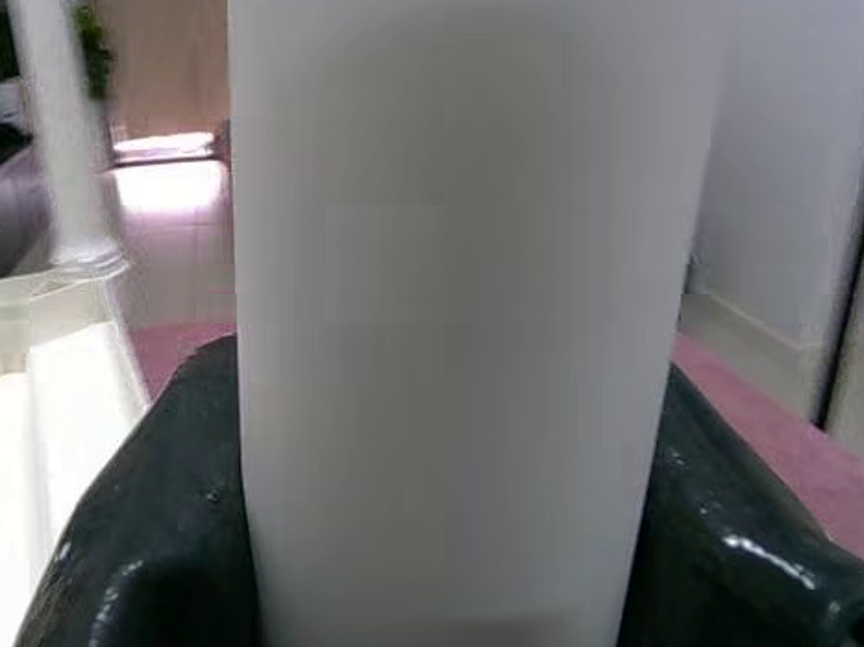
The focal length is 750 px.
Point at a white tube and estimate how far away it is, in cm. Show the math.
Position in the image: (487, 403)
Endpoints: (239, 293), (678, 293)
Span in pixels = 678 - 239 = 439 px
True span: about 3.3 cm
Distance = focal length * true span / span in pixels = 750 * 3.3 / 439 = 5.6 cm
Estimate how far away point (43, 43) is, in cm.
52.6
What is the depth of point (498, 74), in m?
0.050
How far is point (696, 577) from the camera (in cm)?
5.8
